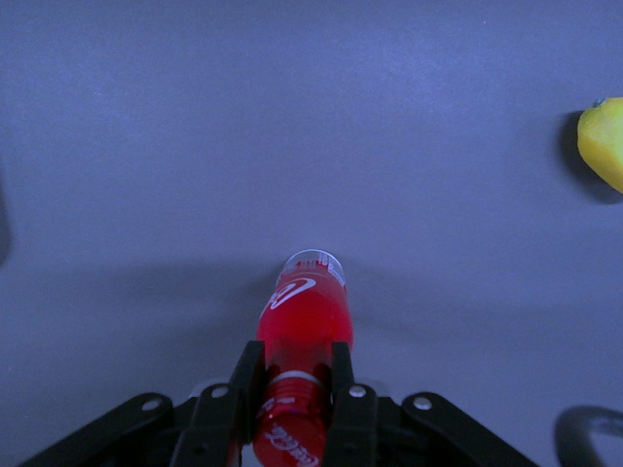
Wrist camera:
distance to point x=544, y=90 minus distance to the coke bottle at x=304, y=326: 124 millimeters
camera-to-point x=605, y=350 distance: 315 millimeters
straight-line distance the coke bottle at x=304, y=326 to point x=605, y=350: 301 millimeters
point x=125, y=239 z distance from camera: 295 millimeters
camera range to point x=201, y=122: 284 millimeters
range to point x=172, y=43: 276 millimeters
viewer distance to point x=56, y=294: 300 millimeters
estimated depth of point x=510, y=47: 279 millimeters
